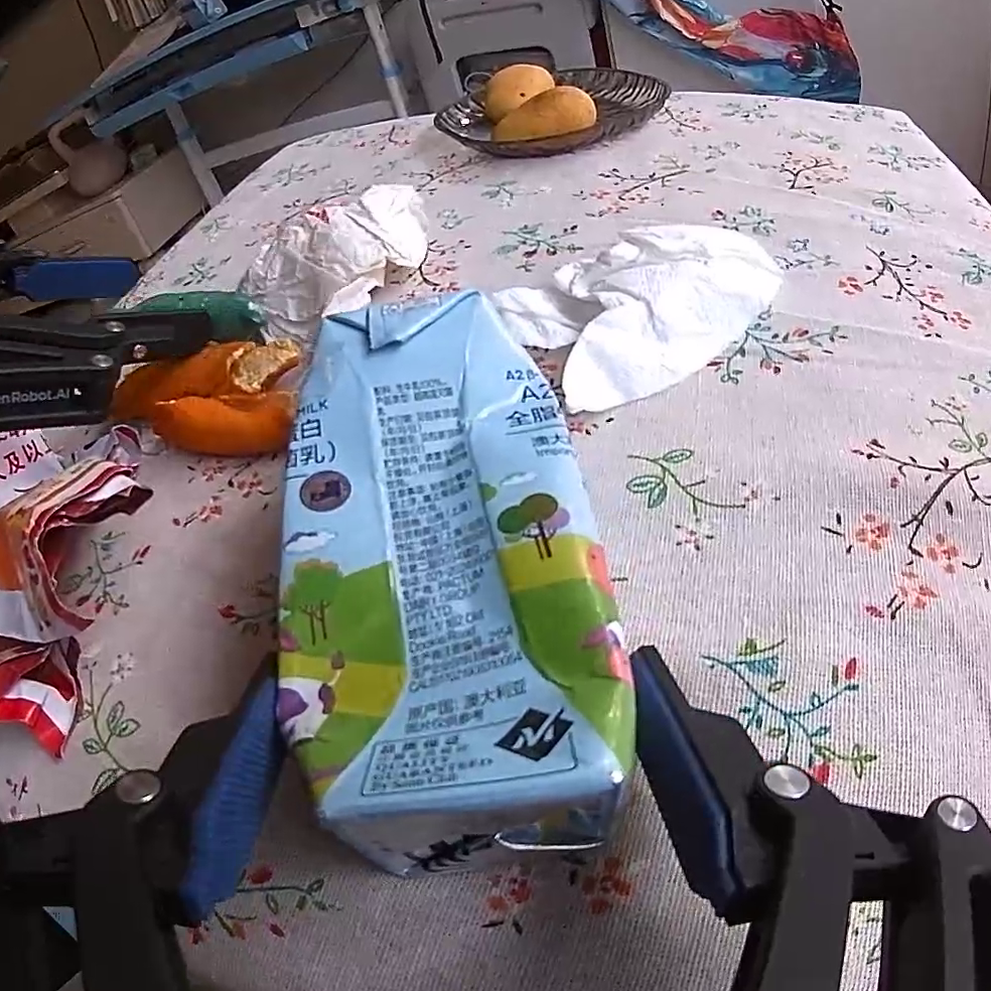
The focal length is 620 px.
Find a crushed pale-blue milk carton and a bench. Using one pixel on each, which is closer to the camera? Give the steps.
Crushed pale-blue milk carton: at (442, 561), depth ~ 10.8 cm
Bench: at (235, 50), depth ~ 84.8 cm
Comparison: 10.8 < 84.8
Closer: crushed pale-blue milk carton
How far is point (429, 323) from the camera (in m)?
0.14
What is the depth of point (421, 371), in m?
0.14
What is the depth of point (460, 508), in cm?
11.4
